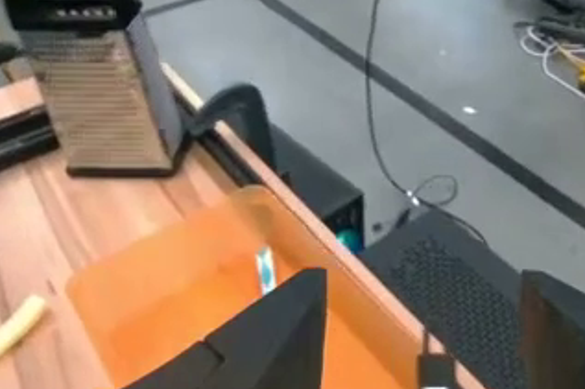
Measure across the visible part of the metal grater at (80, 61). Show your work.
True span ≈ 12.3 cm
Edges: (35, 78), (150, 37)
Apparent span = √((150 − 35)² + (78 − 37)²) = 122 px
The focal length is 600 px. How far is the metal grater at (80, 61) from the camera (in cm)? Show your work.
Depth = focal length × true span / apparent span = 600 × 12.3 / 122 = 60.5 cm
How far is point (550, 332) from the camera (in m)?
0.090
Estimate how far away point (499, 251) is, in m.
1.683
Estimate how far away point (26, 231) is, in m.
0.608
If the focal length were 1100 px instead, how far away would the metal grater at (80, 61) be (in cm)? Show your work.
Depth = focal length × true span / apparent span = 1100 × 12.3 / 122 = 110.9 cm
